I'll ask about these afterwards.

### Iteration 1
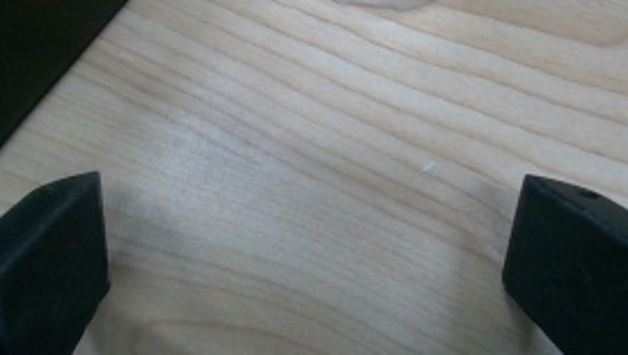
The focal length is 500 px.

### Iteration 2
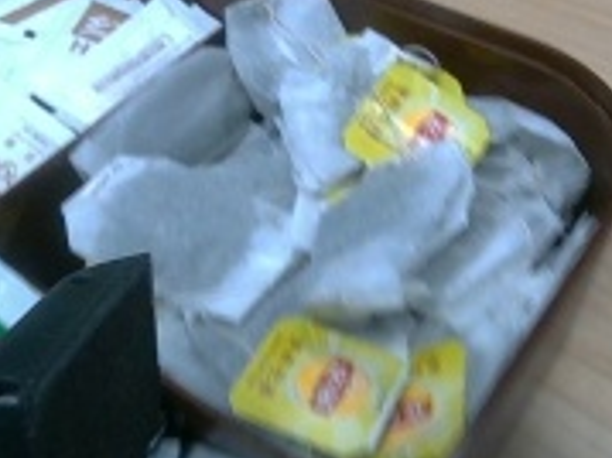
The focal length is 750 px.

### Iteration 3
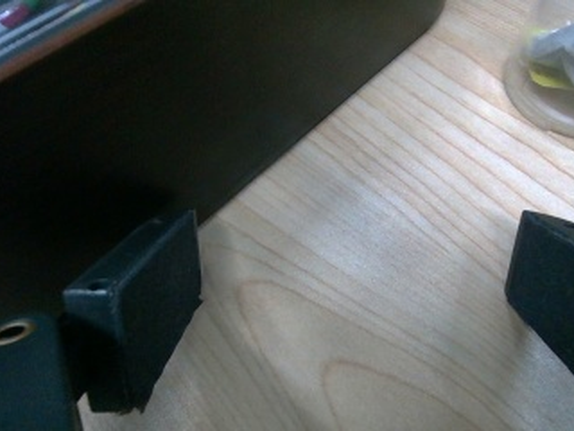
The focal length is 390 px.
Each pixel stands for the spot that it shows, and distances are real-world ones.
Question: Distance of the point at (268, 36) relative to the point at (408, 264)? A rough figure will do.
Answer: 7cm.

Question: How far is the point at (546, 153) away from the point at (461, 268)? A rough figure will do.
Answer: 5cm.

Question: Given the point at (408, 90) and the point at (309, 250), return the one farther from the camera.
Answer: The point at (408, 90).

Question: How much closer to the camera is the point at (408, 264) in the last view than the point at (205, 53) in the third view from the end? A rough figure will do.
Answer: 2cm.

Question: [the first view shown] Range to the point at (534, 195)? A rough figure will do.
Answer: 9cm.

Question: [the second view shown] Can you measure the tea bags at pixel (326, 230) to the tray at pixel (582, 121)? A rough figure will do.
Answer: 7cm.

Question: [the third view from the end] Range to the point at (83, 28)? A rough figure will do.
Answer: 12cm.

